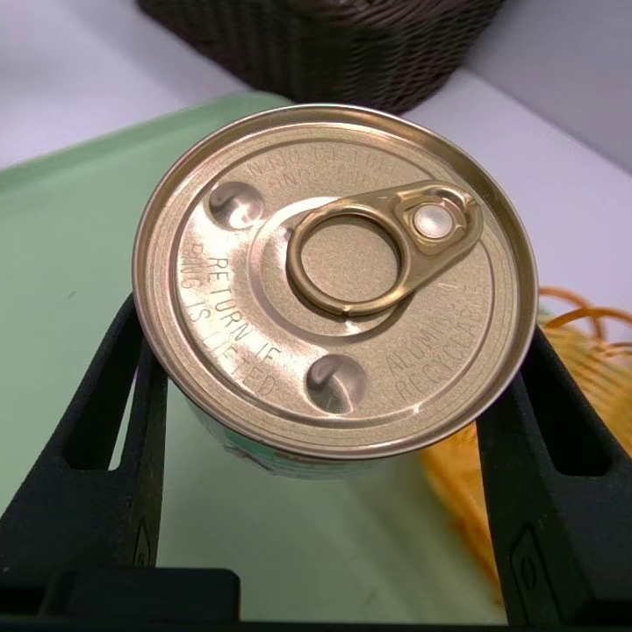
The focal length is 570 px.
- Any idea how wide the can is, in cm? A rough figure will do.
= 7
